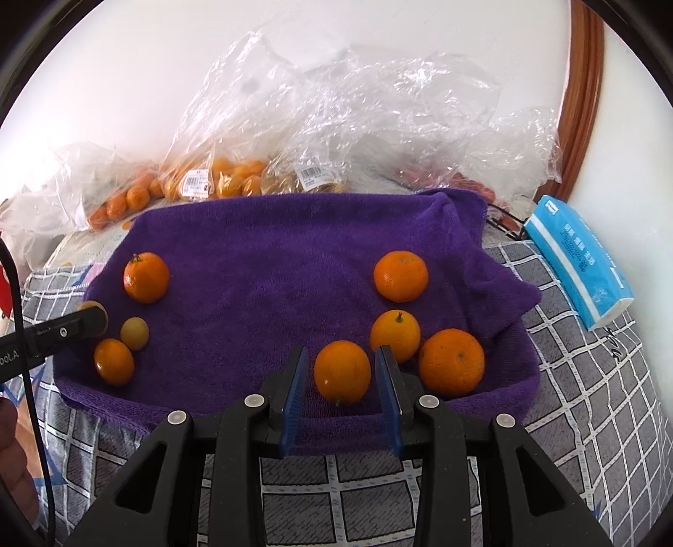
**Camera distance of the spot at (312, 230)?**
~0.243 m

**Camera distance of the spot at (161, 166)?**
~0.276 m

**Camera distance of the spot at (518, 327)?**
~0.142 m

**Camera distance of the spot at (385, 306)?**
~0.185 m

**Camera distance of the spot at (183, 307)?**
~0.177 m

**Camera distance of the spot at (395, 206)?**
~0.244 m

